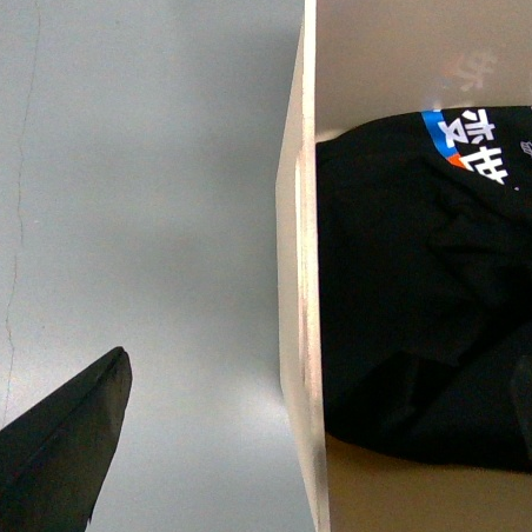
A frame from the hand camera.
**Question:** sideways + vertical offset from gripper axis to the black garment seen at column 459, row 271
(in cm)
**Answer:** Move 11.5 centimeters right and 8.6 centimeters down.

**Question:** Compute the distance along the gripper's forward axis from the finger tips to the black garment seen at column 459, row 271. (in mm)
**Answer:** Still 199 millimeters.

